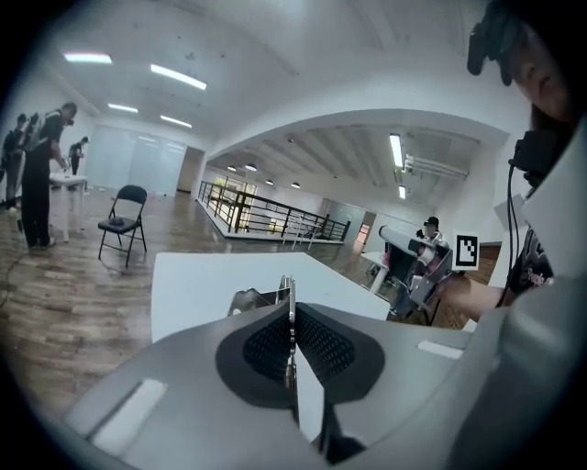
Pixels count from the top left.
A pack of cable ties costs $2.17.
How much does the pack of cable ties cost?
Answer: The pack of cable ties costs $2.17.
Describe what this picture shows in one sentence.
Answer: A gripper's wide-angle camera looks out over a white table in a large indoor room with a wood-look floor, a black railing and several people.
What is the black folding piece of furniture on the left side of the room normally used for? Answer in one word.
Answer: Sitting
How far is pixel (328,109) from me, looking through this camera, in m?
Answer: The depth is 1.198 m.
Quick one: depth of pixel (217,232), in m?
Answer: Looks like 2.706 m.
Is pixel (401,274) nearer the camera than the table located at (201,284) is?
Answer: yes
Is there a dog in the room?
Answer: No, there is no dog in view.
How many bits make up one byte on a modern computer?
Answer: One byte is made up of eight bits.
